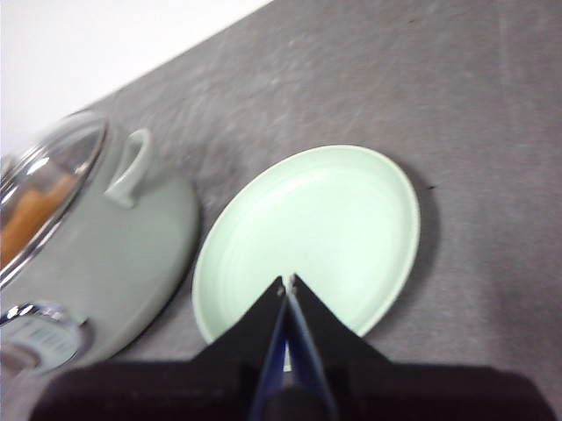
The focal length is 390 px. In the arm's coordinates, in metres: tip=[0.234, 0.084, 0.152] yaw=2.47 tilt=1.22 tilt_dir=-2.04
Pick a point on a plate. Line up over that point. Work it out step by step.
Plate: at (307, 238)
Spot straight below the gripper: (410, 417)
Error right in the picture ≈ -0.053 m
Error up in the picture ≈ 0.146 m
Picture right, in the arm's axes = (cos(yaw), sin(yaw)) = (cos(2.47), sin(2.47)) = (-0.783, 0.622)
Picture up, in the arm's axes = (-sin(yaw), cos(yaw)) = (-0.622, -0.783)
Move = error right × picture right + error up × picture up = -0.053 × (-0.783, 0.622) + 0.146 × (-0.622, -0.783) = (-0.049, -0.147) m
Target = tip + move = (0.234, 0.084) + (-0.049, -0.147) = (0.185, -0.063) m
Length of the move = √((-0.049)² + (-0.147)²) = 0.155 m
Lined up before the move (within 0.02 m)? 0.155 ≥ 0.02, so no
